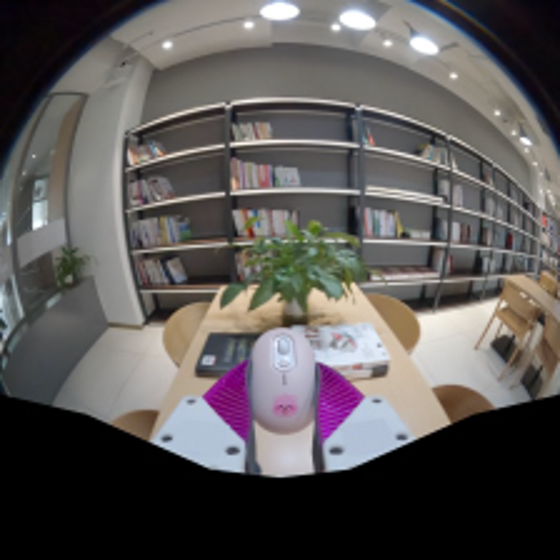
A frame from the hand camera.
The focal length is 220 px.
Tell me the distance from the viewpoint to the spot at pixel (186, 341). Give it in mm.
890 millimetres

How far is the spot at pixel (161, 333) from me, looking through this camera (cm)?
201.3 centimetres

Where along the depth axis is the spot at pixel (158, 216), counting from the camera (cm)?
200.3 centimetres

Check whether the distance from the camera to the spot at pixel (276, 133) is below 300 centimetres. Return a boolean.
true

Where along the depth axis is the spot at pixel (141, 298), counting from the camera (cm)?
204.1 centimetres

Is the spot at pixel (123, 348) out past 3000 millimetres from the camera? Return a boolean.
false

